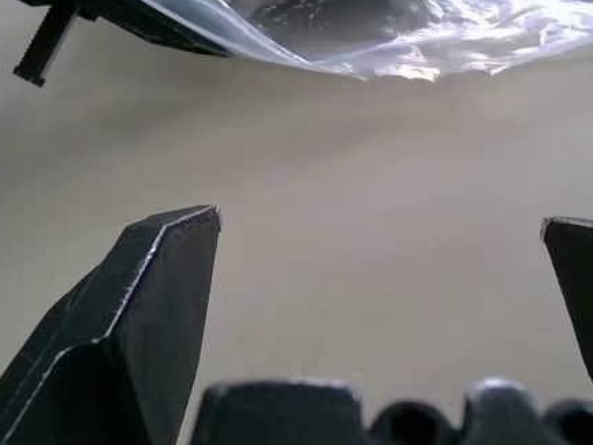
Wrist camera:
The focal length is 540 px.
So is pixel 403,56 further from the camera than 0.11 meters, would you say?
yes
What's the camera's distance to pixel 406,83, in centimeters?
approximately 25.1 centimeters
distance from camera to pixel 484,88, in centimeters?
approximately 24.7 centimeters
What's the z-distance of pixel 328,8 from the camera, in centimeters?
approximately 27.8 centimeters
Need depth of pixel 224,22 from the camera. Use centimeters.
approximately 24.8 centimeters
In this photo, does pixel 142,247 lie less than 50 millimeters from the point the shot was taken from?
no
